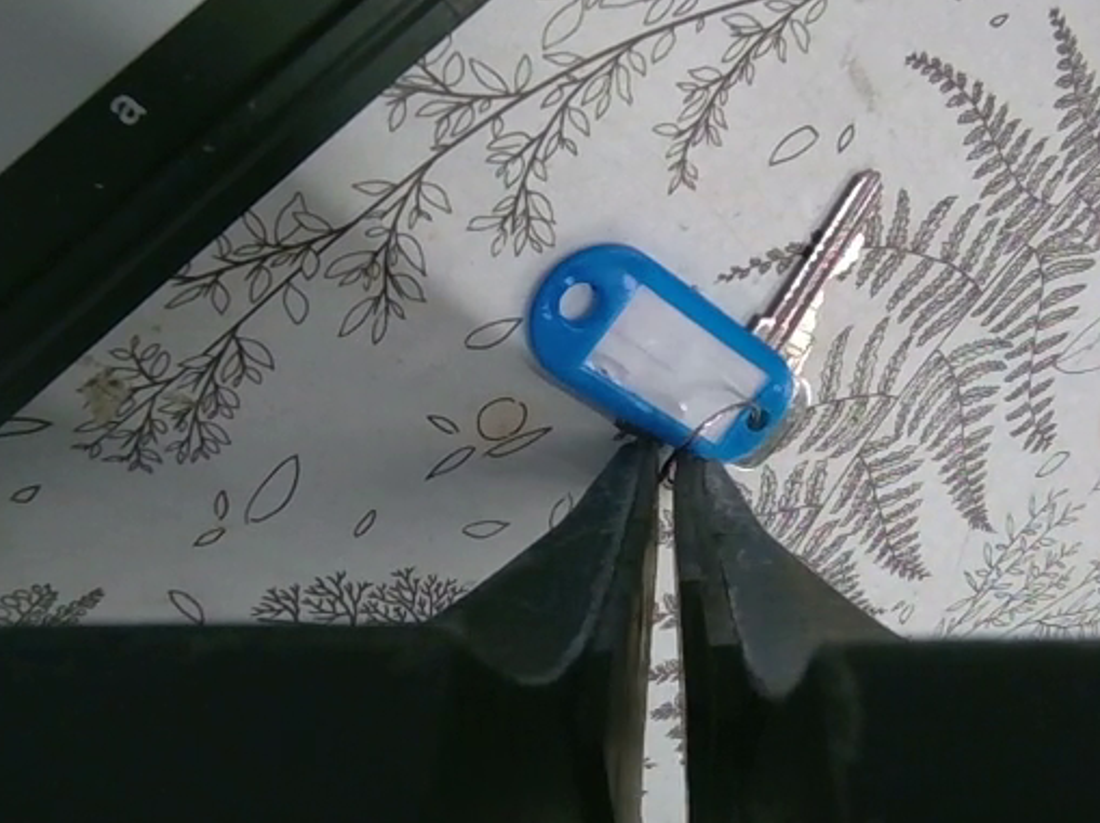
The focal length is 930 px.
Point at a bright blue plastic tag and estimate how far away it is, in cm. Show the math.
Pixel: (655, 359)
Endpoints: (614, 418), (703, 299)
Span in pixels = √((703 − 614)² + (418 − 299)²) = 149 px
Actual span ≈ 2.3 cm
Depth = focal length × actual span ÷ span in pixels = 930 × 2.3 ÷ 149 = 14.4 cm
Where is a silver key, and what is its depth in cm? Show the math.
Pixel: (783, 327)
Endpoints: (775, 347), (863, 171)
Span in pixels = √((863 − 775)² + (347 − 171)²) = 197 px
Actual span ≈ 3.1 cm
Depth = focal length × actual span ÷ span in pixels = 930 × 3.1 ÷ 197 = 14.6 cm
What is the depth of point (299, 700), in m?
0.03
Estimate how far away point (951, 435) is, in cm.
18.5
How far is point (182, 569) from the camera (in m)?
0.12
